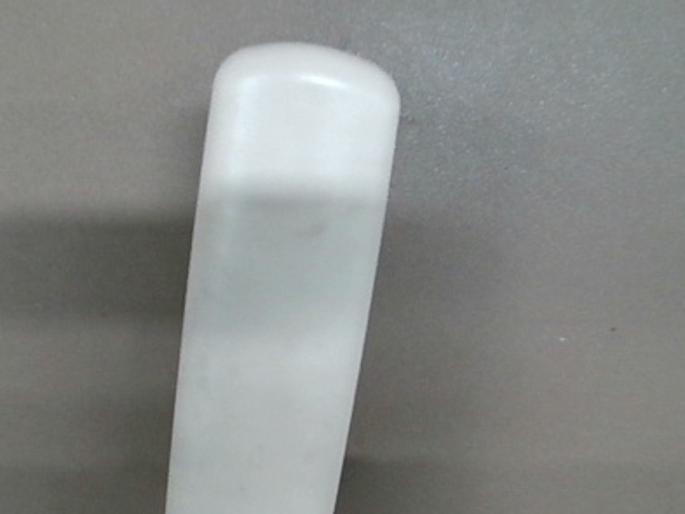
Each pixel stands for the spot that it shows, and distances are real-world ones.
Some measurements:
I want to know how far pixel (560, 375) is from pixel (168, 323).
Answer:
approx. 11.3 centimetres
closer to camera: pixel (197, 243) or pixel (508, 129)?
Answer:
pixel (197, 243)
Depth of pixel (511, 192) from the viewer?
Answer:
approx. 18.8 centimetres
How far away from the viewer does pixel (72, 53) sit?
Answer:
approx. 17.8 centimetres
How far is pixel (168, 323) from me, looking through this camera?
Answer:
approx. 19.0 centimetres
Camera distance of pixel (169, 250)?
Answer:
approx. 18.7 centimetres
Could you work out the distance between pixel (169, 250) and pixel (511, 192)?
Answer:
approx. 9.5 centimetres
